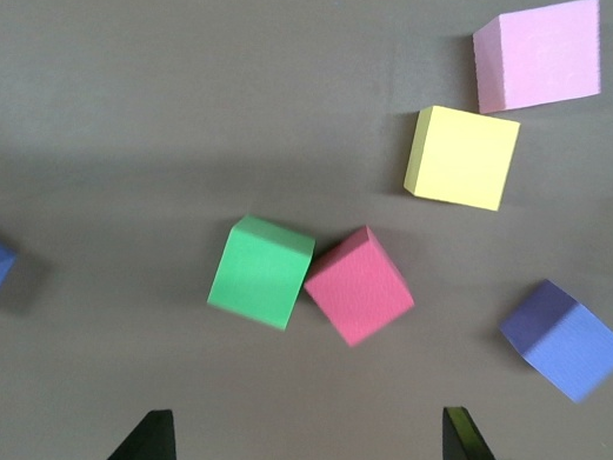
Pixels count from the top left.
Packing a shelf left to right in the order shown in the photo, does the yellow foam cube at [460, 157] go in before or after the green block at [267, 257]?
After.

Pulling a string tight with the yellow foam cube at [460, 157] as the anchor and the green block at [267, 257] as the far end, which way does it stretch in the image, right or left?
Left.

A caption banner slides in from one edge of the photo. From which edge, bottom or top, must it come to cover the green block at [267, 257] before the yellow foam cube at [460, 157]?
Bottom.

